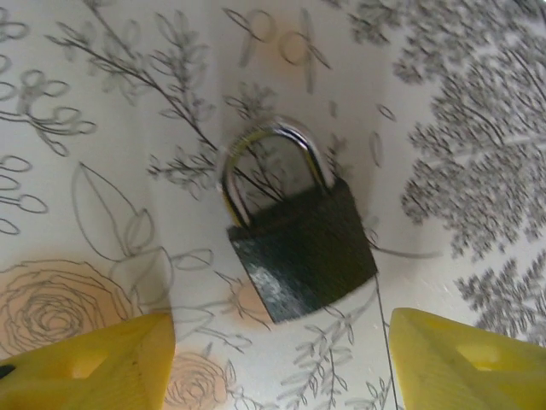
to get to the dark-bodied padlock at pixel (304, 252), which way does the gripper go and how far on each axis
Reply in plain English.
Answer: The move that takes the tool tip to the dark-bodied padlock at pixel (304, 252), in its own frame, is 5 mm right, 27 mm up and 2 mm back.
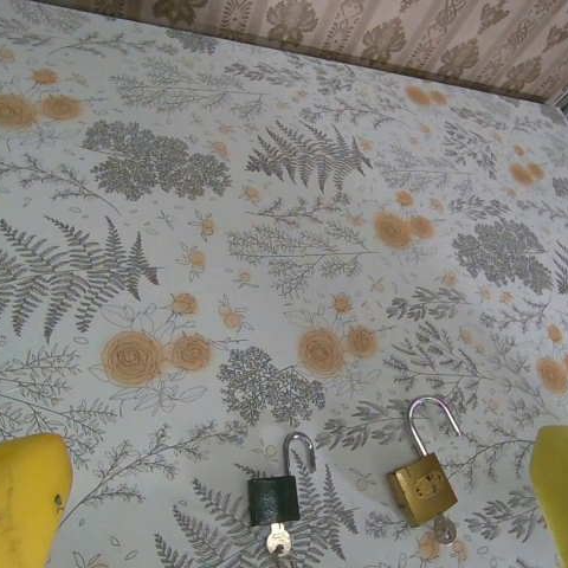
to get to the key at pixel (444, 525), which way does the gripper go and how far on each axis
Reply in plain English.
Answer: The move that takes the tool tip to the key at pixel (444, 525), in its own frame, is 110 mm right, 236 mm down and 157 mm forward.
